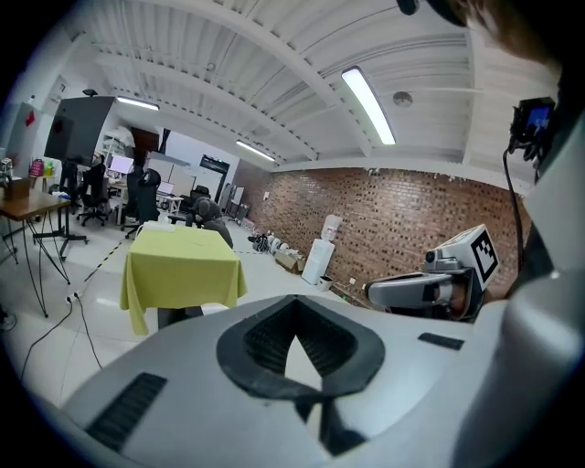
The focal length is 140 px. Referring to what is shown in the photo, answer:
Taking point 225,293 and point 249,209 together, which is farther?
point 249,209

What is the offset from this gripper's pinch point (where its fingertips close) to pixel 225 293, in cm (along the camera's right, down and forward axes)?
(-45.2, 36.6, 69.8)

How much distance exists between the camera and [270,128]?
2501 millimetres

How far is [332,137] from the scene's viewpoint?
2493 mm

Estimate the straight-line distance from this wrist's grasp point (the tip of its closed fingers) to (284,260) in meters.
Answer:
2.801

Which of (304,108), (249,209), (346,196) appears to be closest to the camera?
(304,108)

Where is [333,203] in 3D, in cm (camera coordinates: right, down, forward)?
(83.4, -55.8, 278.7)

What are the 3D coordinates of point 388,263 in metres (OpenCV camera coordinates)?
(1.450, 0.515, 1.844)

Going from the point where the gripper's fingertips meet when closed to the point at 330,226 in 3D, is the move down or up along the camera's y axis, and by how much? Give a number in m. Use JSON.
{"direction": "up", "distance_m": 0.124}

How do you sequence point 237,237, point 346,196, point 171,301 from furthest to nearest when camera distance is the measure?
point 237,237 > point 346,196 > point 171,301

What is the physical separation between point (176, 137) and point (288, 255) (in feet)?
25.502

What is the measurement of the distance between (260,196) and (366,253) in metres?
4.274

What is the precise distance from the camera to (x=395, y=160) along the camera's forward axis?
1.941m

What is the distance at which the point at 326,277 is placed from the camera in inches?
98.15

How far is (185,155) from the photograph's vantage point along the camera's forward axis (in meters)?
5.374

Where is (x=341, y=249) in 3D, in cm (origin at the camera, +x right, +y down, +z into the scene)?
(89.8, 35.3, 247.8)

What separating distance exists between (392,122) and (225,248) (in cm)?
265.6

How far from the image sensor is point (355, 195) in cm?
245.0

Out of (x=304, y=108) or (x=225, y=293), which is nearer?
(x=225, y=293)

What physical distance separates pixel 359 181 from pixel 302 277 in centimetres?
217.9

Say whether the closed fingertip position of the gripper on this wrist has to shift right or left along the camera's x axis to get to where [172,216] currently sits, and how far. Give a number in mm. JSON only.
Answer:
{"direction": "left", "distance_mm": 1515}

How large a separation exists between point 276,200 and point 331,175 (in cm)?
199.4

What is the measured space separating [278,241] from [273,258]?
1.548 feet

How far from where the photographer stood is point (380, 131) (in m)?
1.335

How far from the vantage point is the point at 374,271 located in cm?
197.7

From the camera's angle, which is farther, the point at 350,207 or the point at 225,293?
the point at 350,207

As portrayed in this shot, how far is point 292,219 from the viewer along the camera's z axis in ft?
11.863
